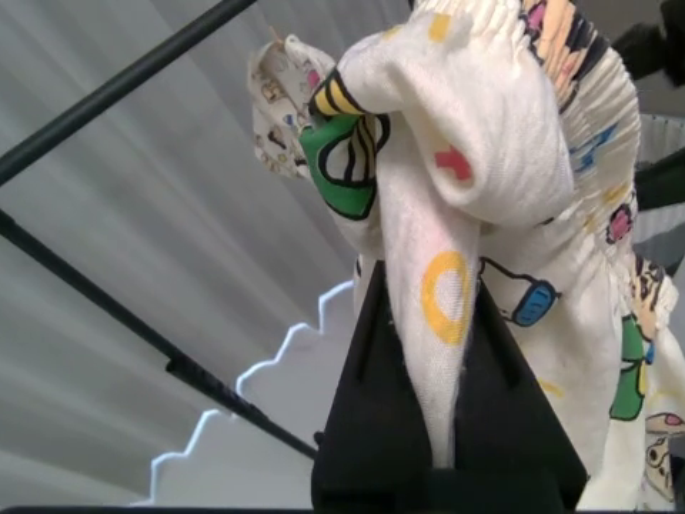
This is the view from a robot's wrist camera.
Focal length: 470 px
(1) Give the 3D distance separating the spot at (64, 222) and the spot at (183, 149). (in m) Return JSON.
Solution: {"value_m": 0.32}
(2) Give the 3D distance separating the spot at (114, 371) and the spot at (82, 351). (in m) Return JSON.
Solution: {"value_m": 0.12}
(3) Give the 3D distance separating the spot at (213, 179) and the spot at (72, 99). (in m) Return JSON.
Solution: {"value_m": 0.37}
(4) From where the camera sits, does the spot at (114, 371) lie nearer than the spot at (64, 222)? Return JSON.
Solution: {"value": false}
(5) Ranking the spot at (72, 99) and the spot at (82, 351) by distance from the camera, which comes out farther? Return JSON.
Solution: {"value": "spot at (82, 351)"}
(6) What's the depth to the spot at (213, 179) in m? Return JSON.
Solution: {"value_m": 1.29}
